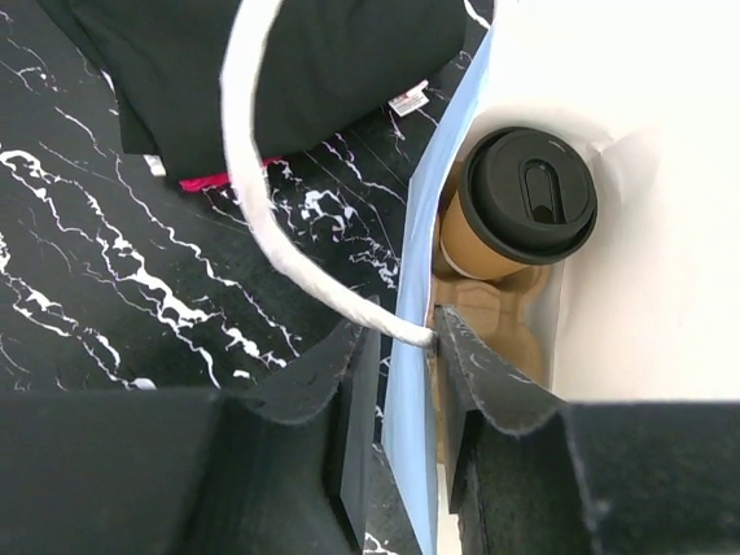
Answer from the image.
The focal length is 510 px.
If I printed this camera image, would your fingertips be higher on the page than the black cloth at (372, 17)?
No

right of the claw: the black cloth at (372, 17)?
No

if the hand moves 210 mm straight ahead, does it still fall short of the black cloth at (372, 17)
Yes

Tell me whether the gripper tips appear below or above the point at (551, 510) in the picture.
Above

